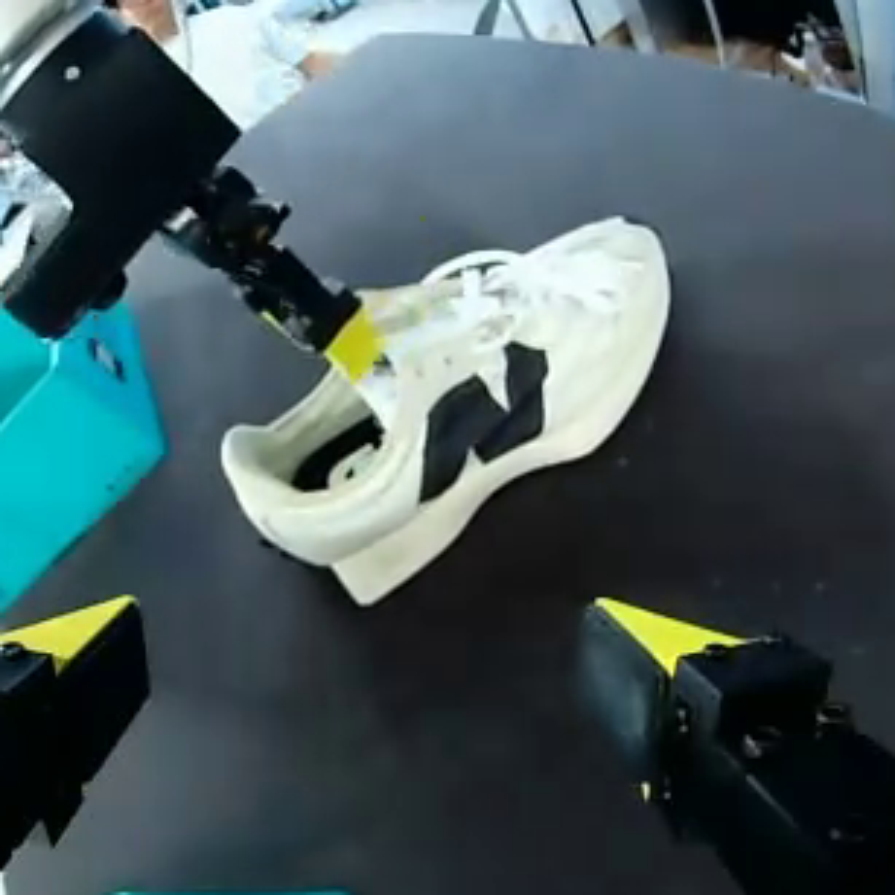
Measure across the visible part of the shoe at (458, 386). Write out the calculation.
Actual size: about 12.3 cm
Edges: (391, 289), (521, 476)
Size in the image = sqrt((521 - 391)^2 + (476 - 289)^2) = 228 px
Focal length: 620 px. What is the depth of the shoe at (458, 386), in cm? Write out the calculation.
Distance = focal length * actual size / size in the image = 620 * 12.3 / 228 = 33.4 cm
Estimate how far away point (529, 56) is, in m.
0.675
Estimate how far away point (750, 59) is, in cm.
161.9
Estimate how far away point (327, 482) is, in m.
0.354
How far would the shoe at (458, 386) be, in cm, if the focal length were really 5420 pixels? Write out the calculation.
Distance = focal length * actual size / size in the image = 5420 * 12.3 / 228 = 292.4 cm
